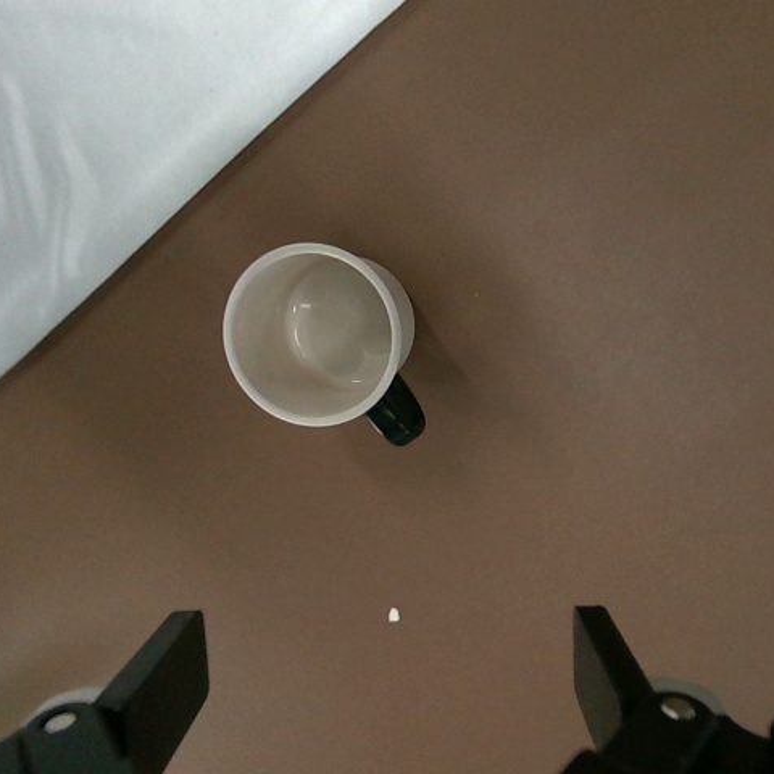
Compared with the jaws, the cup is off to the left.
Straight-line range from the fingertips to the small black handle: 19.0 centimetres.
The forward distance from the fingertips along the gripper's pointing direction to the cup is 25.6 centimetres.
